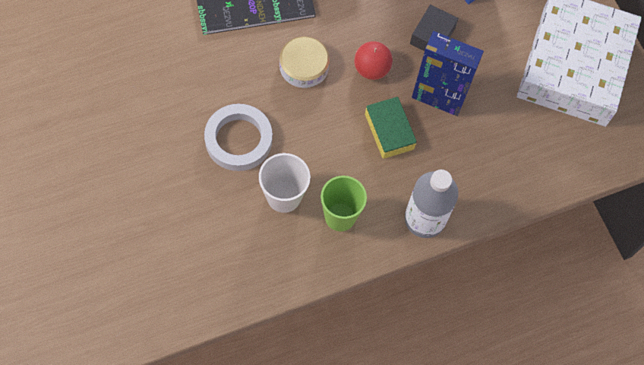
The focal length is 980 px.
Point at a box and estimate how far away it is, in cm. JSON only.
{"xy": [446, 73], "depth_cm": 155.6}
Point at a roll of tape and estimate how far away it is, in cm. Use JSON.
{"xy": [236, 115], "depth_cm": 162.7}
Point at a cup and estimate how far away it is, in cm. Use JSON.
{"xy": [342, 201], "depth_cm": 158.5}
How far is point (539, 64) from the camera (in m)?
1.640
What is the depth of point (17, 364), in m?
1.475
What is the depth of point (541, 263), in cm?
227.0
